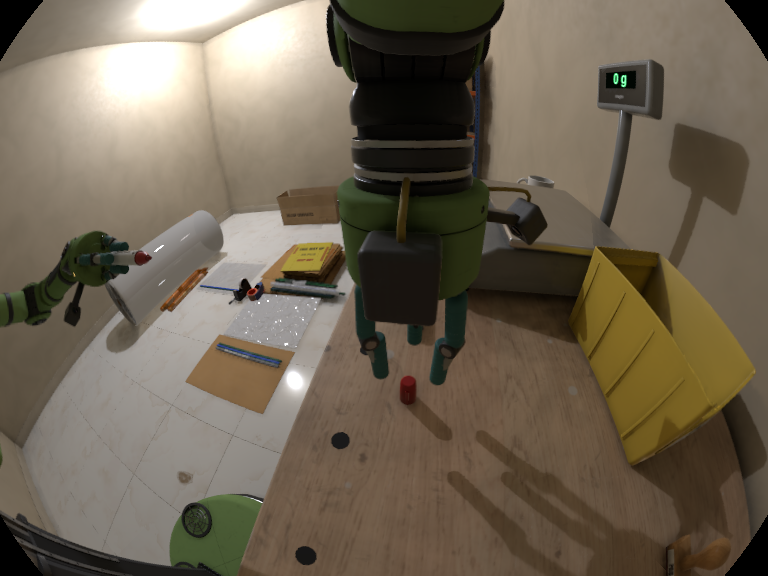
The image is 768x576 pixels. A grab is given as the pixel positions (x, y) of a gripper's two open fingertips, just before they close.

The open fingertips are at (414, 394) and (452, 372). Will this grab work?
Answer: No

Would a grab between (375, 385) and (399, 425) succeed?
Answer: No

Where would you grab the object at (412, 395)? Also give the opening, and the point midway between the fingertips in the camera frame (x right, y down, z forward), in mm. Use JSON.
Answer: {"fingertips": [[389, 395], [426, 396]], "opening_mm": 38, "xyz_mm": [25, 110, 258]}

